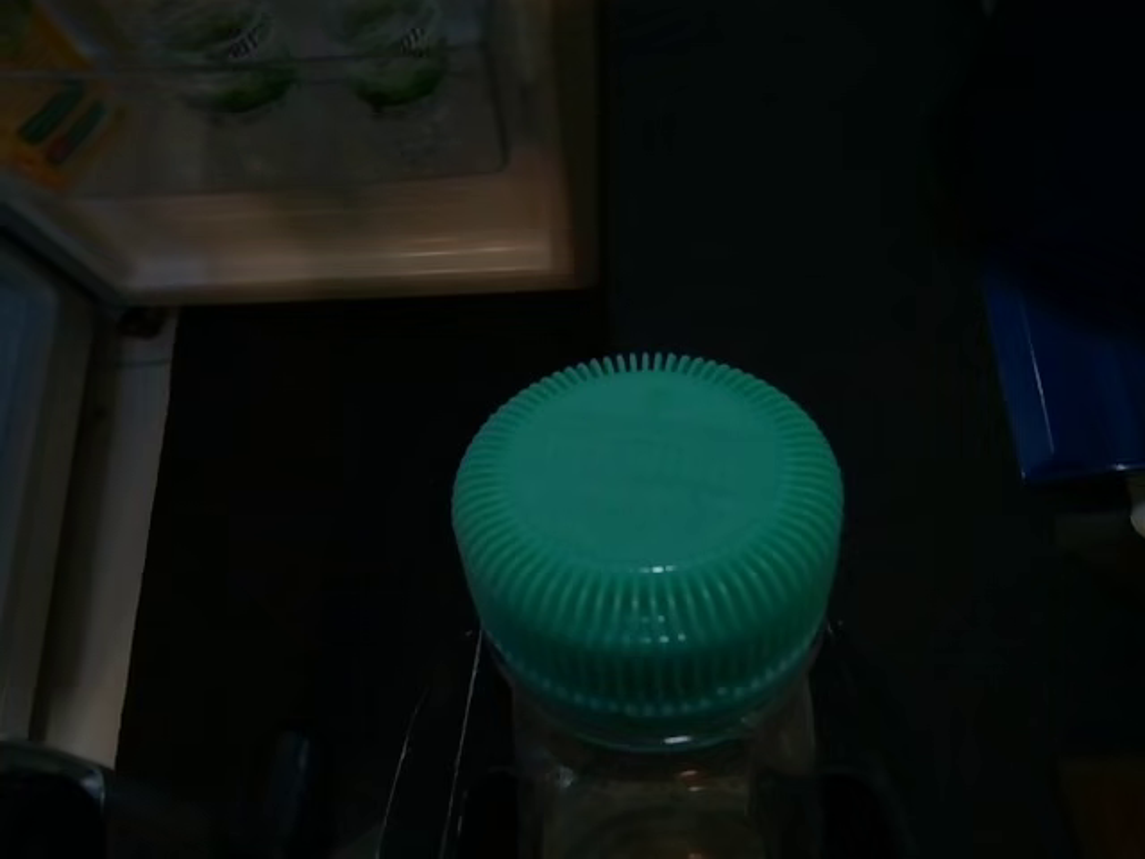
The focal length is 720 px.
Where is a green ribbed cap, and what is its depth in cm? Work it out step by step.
Pixel: (650, 500)
Edges: (458, 543), (838, 543)
Span in the image = 838 − 458 = 380 px
Physical span ≈ 3.5 cm
Depth = focal length × physical span ÷ span in the image = 720 × 3.5 ÷ 380 = 6.6 cm
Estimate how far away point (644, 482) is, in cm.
6.5
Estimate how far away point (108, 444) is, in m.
0.677
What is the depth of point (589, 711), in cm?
6.3
